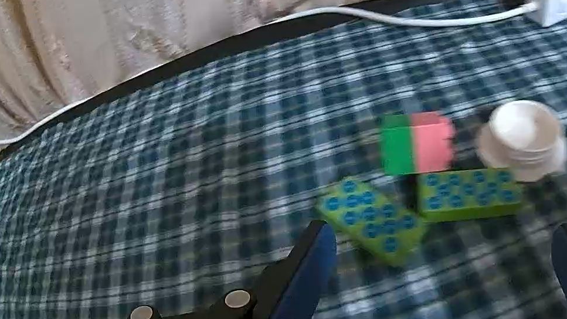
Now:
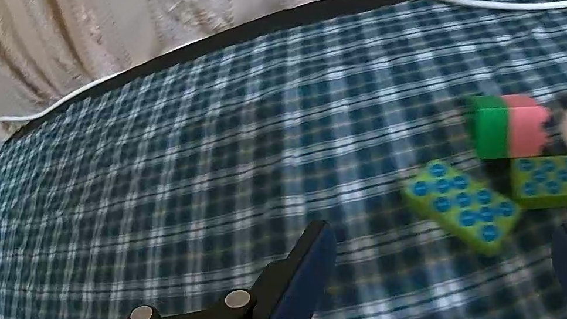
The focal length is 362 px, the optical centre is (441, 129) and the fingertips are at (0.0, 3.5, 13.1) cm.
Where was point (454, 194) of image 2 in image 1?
[361, 208]
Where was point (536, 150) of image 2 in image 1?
[443, 166]
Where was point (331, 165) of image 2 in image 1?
[262, 183]
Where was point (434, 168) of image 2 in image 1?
[346, 185]
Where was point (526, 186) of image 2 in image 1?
[431, 200]
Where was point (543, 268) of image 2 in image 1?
[449, 278]
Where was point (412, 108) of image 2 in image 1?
[337, 128]
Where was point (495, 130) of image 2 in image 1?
[401, 148]
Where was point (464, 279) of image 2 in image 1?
[370, 287]
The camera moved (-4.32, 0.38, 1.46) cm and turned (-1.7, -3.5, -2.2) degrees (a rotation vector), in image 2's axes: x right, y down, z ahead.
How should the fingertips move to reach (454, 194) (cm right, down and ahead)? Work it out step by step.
Match in image 1: (361, 208)
Lens distortion: small
Corrected for the turn = (361, 208) rotated by (1.7, 3.5, 2.2) degrees = (382, 193)
Shift in x = 382 - 454 = -72 px
Pixels from centre = 382 - 441 = -59 px
Depth = (focal length * move right - pixels from centre * move ahead) / shift = (362 * (-4.32) - (-59) * 1.46) / (-72) = (-1563.84 - (-86.14)) / (-72) = -1477.7 / (-72) = 20.5 cm
Right of the camera = (x - centre x) * depth / focal length = (454 - 441) * 20.5 / 362 = 0.7 cm
Down from the camera = (y - centre y) * depth / focal length = (194 - 129) * 20.5 / 362 = 3.7 cm
Offset = (right, down, depth) - fingertips = (0.7, 3.7, 20.5) - (0.0, 3.5, 13.1) = (0.7, 0.2, 7.4) cm
Between the fingers? no
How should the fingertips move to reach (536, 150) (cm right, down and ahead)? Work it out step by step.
Match in image 1: (443, 166)
Lens distortion: small
Corrected for the turn = (443, 166) rotated by (1.7, 3.5, 2.2) degrees = (464, 156)
Shift in x = 464 - 536 = -72 px
Pixels from centre = 464 - 441 = 23 px
Depth = (focal length * move right - pixels from centre * move ahead) / shift = (362 * (-4.32) - 23 * 1.46) / (-72) = (-1563.84 - 33.58) / (-72) = -1597.42 / (-72) = 22.2 cm
Right of the camera ~ 5.9 cm
Down from the camera ~ 1.4 cm
Offset = (right, down, depth) - fingertips = (5.9, 1.4, 22.2) - (0.0, 3.5, 13.1) = (5.9, -2.1, 9.1) cm
Between the fingers? no
